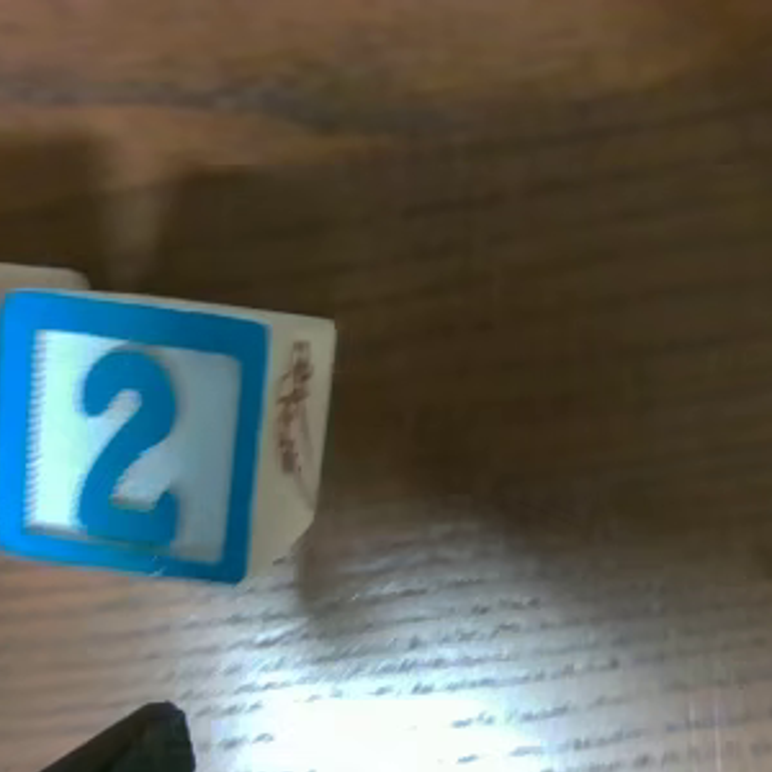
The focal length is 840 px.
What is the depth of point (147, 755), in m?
0.086
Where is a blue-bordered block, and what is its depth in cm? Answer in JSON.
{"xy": [158, 395], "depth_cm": 8.7}
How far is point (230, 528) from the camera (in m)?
0.089
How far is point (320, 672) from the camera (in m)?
0.124
